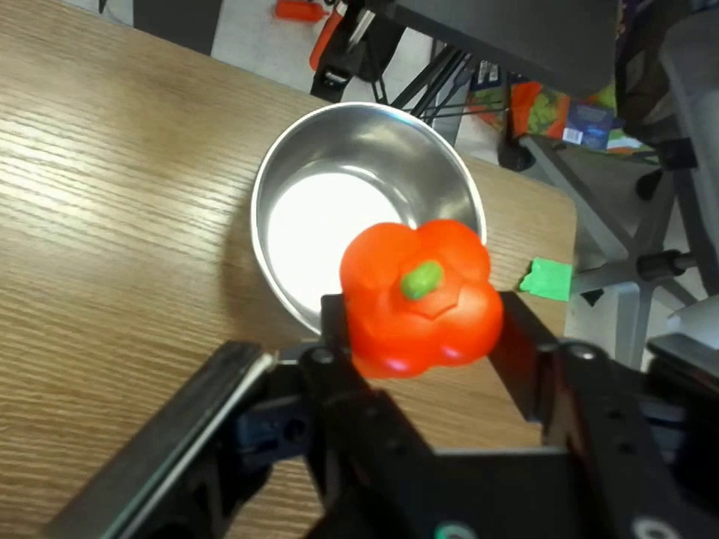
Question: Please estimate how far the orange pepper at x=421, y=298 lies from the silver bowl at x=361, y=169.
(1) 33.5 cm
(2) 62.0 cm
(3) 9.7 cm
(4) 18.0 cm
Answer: 4

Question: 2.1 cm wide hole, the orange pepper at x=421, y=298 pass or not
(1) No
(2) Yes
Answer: 1

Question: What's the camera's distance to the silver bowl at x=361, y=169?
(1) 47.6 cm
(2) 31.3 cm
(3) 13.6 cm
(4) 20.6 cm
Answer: 2

